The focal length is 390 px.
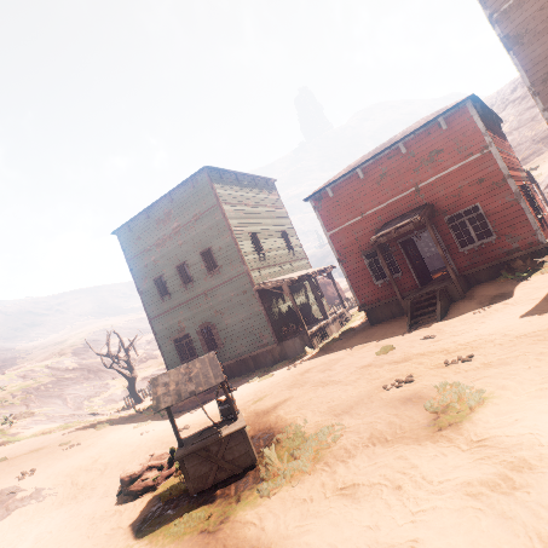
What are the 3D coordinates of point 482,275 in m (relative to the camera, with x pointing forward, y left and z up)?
(15.90, -8.35, 0.01)

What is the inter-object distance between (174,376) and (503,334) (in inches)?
300

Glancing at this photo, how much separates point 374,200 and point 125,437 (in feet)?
47.7

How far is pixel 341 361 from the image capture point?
1397 centimetres

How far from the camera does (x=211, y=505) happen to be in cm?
708

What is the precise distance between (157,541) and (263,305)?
45.8ft

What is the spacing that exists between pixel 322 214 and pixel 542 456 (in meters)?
15.8

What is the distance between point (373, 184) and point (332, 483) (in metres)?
14.1

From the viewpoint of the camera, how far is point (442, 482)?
16.0 ft

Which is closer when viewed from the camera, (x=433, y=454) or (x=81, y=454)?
(x=433, y=454)

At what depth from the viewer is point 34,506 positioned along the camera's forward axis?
1138 cm

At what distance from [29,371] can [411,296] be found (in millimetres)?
44527

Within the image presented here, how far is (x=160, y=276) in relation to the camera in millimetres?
23232

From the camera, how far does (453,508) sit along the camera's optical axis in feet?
14.4

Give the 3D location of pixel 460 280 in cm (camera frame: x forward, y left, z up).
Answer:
(1544, -726, -18)

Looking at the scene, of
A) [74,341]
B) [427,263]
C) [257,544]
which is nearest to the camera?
[257,544]

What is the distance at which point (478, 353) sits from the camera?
8.83m

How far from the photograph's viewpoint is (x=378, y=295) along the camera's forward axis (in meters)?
18.6

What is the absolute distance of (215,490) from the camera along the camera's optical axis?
764 centimetres

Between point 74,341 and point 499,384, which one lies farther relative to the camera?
point 74,341

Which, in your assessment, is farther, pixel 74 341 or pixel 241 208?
pixel 74 341

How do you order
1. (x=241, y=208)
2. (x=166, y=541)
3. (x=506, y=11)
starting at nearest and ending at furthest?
(x=166, y=541), (x=506, y=11), (x=241, y=208)

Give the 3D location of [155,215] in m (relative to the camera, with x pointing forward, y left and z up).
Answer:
(22.80, 7.13, 3.55)
